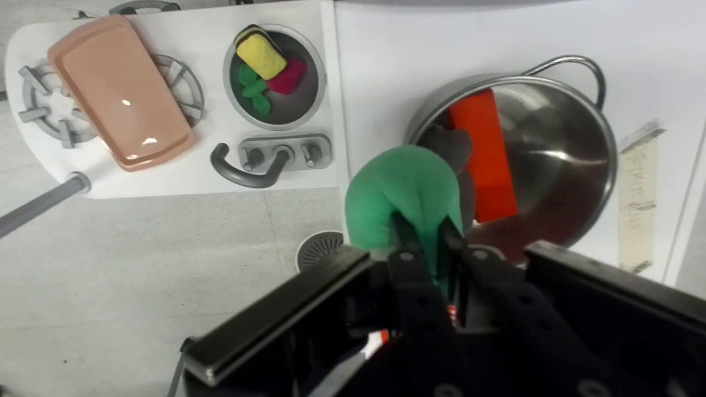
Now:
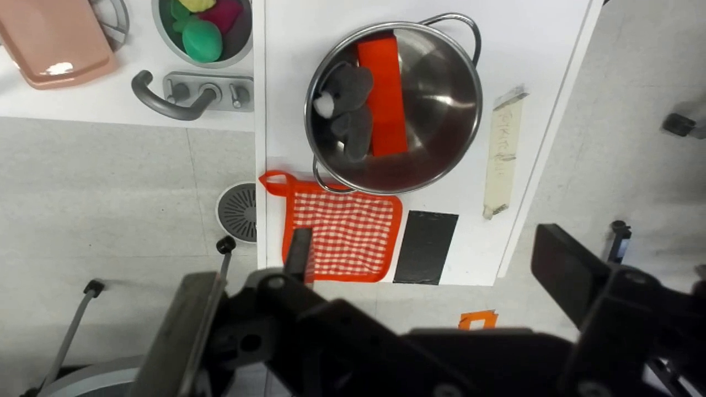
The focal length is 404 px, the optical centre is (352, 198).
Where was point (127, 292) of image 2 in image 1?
hidden
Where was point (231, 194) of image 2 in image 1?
[309, 244]
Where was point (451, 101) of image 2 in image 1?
[568, 156]
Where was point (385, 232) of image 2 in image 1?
hidden
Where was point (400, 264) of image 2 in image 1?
hidden
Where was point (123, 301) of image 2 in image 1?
hidden
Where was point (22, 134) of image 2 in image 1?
[120, 206]
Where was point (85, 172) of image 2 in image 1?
[174, 236]
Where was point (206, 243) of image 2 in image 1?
hidden
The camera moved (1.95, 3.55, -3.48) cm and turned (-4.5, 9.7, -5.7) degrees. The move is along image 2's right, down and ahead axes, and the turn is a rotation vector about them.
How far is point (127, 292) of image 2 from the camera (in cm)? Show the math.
Same point in image 1: hidden, so can't triangulate
Estimated depth ≈ 149.2 cm
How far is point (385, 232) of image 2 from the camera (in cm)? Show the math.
Same point in image 1: hidden, so can't triangulate
Estimated depth ≈ 37.8 cm
